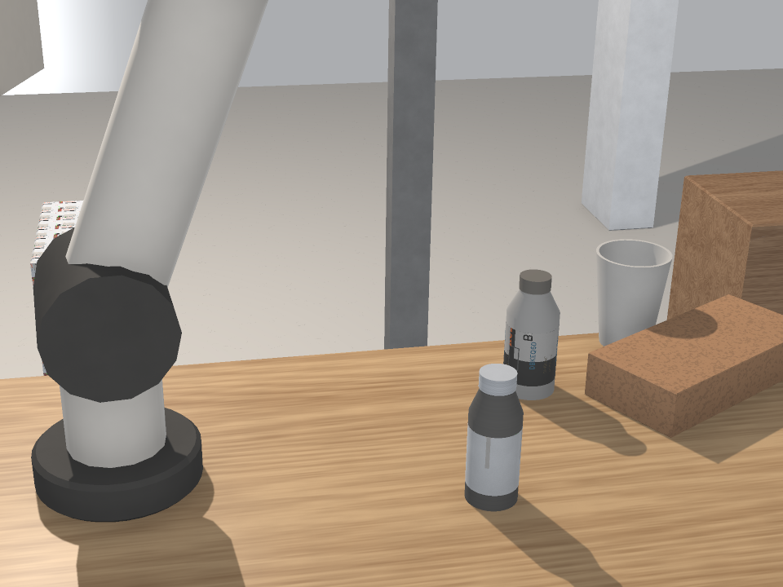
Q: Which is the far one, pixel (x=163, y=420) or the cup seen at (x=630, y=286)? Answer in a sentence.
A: The farther one is the cup seen at (x=630, y=286).
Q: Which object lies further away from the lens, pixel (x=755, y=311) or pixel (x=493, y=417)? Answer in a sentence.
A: That would be pixel (x=755, y=311).
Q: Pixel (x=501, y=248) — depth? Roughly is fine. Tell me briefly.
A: About 358 cm.
